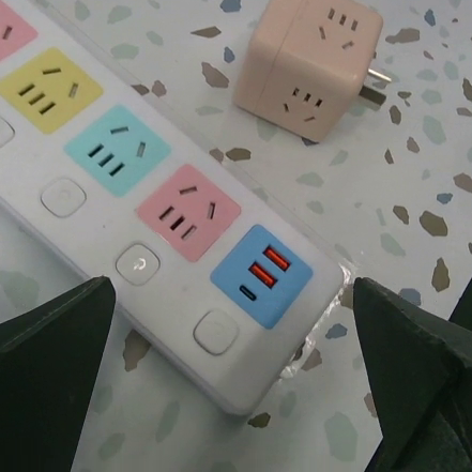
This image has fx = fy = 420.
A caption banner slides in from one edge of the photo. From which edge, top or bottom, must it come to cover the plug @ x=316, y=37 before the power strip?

Top

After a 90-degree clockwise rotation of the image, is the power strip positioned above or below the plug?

Above

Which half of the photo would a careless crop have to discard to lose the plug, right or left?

Right

